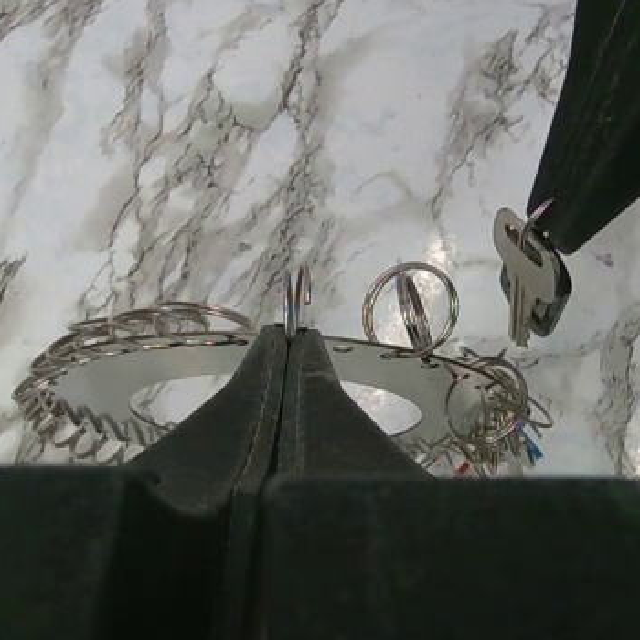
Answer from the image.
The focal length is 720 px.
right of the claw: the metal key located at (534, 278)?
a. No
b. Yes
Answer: b. Yes
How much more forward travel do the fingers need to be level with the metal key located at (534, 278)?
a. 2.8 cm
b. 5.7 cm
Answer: a. 2.8 cm
